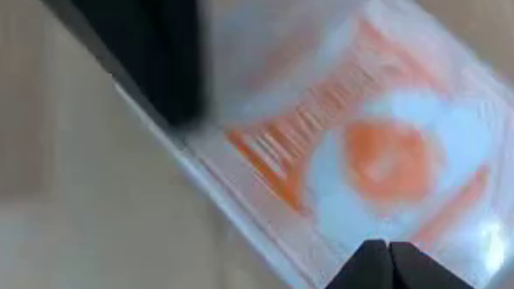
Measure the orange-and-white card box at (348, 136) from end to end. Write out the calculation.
True size ≈ 10.2 cm
Edge pixels: (222, 21), (501, 275)
Size in pixels = √((501 − 222)² + (275 − 21)²) = 377 px
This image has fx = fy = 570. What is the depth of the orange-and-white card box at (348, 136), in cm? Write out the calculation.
Distance = focal length × true size / size in pixels = 570 × 10.2 / 377 = 15.4 cm
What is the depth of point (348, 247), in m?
0.137
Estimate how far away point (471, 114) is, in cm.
14.5
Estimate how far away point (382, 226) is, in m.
0.138
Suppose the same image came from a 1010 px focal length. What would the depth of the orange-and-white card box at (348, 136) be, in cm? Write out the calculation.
Distance = focal length × true size / size in pixels = 1010 × 10.2 / 377 = 27.3 cm
